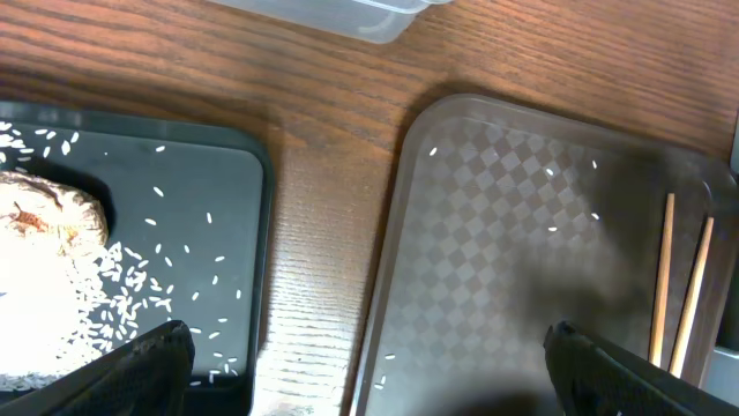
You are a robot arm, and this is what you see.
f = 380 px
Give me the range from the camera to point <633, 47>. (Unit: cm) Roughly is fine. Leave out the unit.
30
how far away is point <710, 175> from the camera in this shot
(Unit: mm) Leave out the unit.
313
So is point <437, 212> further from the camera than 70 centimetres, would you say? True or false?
false
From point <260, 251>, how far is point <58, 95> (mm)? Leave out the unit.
158
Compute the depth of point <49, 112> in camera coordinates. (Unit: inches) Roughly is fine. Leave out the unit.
9
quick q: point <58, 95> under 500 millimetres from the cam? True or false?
true
